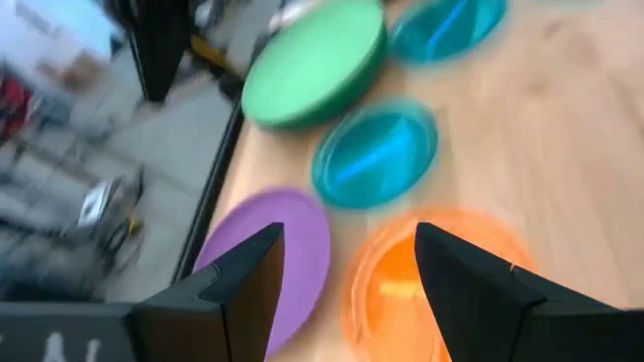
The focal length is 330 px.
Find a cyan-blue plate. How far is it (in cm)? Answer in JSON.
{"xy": [376, 152], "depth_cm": 39.0}
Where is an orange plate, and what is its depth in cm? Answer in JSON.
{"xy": [389, 326], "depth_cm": 27.7}
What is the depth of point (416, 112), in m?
0.391
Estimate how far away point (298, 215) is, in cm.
39.7
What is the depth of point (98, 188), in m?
3.025
